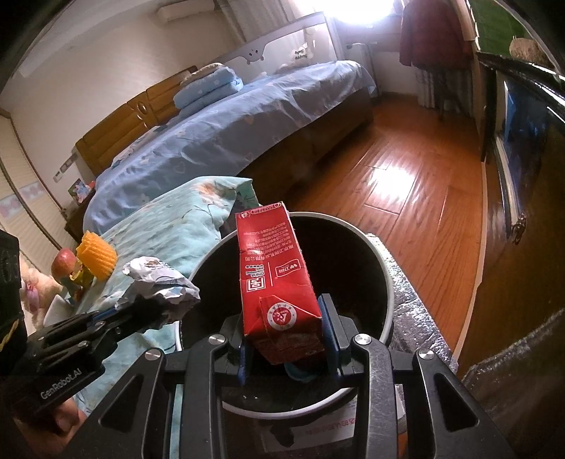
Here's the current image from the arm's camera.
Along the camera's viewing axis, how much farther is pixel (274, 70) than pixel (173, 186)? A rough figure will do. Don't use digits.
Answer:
one hundred two centimetres
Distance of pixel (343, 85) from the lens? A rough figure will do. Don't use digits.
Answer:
ninety-seven centimetres
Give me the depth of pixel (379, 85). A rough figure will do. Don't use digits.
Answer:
one hundred sixty-seven centimetres
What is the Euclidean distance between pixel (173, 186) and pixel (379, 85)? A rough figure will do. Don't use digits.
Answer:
two hundred twenty-three centimetres
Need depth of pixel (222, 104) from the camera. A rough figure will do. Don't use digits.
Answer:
seventy centimetres
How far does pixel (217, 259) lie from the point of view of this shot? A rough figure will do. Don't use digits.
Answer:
twenty-four centimetres
